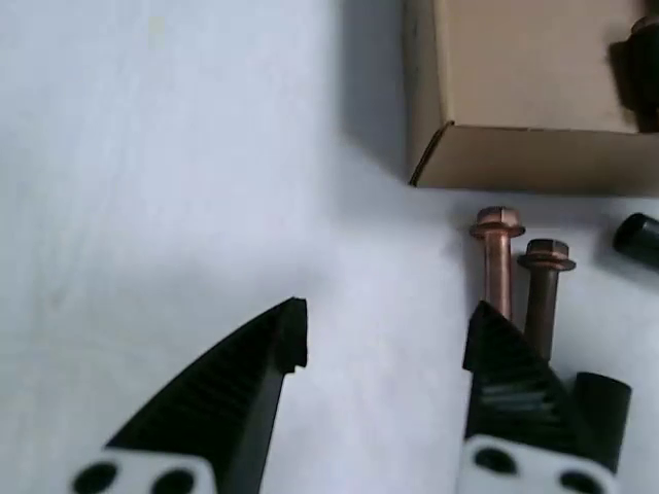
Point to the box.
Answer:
[534, 154]

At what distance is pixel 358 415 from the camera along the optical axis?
0.576 ft

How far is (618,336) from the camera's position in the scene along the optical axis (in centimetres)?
19.0

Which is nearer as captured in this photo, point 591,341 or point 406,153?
point 591,341

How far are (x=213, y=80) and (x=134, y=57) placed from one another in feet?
0.134

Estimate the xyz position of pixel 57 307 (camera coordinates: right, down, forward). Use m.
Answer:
(-0.108, 0.024, 0.184)

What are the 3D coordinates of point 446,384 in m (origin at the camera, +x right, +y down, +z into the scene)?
(0.045, 0.054, 0.181)

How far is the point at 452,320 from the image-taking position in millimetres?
189

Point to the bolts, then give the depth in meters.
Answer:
[497, 268], 0.186 meters

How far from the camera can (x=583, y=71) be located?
0.747 feet

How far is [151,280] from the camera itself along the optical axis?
0.189m

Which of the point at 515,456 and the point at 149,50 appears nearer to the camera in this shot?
the point at 515,456

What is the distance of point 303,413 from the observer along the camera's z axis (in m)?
0.175

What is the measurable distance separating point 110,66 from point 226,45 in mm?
55

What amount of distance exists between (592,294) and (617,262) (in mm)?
20

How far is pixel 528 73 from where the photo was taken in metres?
0.226

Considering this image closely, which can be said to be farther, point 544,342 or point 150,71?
point 150,71

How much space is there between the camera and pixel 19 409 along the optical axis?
0.171 meters

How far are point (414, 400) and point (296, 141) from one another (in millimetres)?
123
